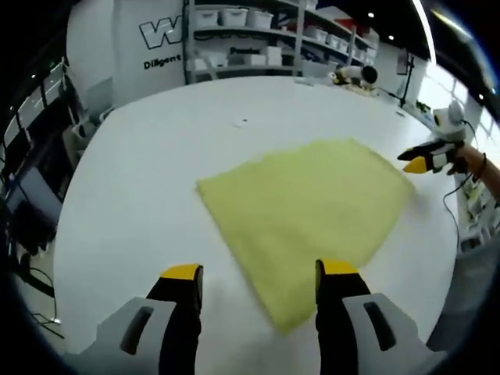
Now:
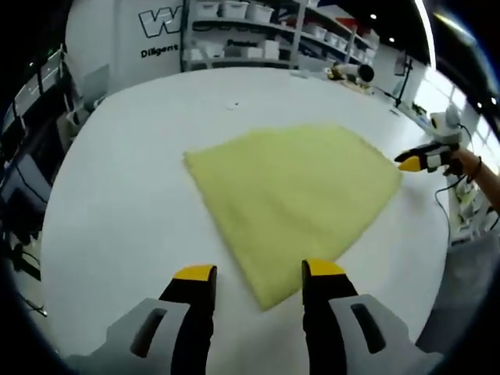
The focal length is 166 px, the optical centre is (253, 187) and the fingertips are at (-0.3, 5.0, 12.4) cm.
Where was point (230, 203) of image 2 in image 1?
[244, 231]
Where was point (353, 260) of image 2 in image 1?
[366, 277]
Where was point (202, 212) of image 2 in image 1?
[217, 241]
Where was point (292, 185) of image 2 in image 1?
[305, 209]
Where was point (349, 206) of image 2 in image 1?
[362, 225]
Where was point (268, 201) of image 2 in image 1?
[282, 228]
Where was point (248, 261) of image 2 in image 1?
[263, 286]
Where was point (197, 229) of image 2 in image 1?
[212, 257]
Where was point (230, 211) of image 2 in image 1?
[244, 240]
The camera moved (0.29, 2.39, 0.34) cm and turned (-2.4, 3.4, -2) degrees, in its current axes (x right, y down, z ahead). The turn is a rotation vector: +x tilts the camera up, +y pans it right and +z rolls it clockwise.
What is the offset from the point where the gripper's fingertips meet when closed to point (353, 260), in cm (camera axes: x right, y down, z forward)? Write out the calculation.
Match in image 1: (366, 277)
Lens distortion: too large to triangulate
Depth by eye ≈ 14.6 cm
Right of the camera ≈ 11.1 cm
Down from the camera ≈ 8.1 cm
Offset = (right, down, depth) - fingertips = (11.1, 8.1, 14.6) - (-0.3, 5.0, 12.4) = (11.4, 3.1, 2.2) cm
Is that point where the fingertips would close? no
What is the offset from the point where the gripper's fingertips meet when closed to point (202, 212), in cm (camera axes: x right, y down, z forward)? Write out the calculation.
Match in image 1: (217, 241)
Lens distortion: small
Without the rotation = (217, 241) rotated by (2.4, -3.4, 2) degrees = (205, 233)
Disparity in y = 233 - 212 = 21 px
Pixels from centre = 233 - 187 = 46 px
Depth = (focal length × move down - pixels from centre × move ahead) / disparity = (166 × 2.39 - 46 × 0.34) / 21 = (396.74 - 15.64) / 21 = 381.1 / 21 = 18.1 cm
Right of the camera ≈ -5.7 cm
Down from the camera ≈ 2.9 cm
Offset = (right, down, depth) - fingertips = (-5.7, 2.9, 18.1) - (-0.3, 5.0, 12.4) = (-5.4, -2.1, 5.7) cm
Is that point where the fingertips would close? no
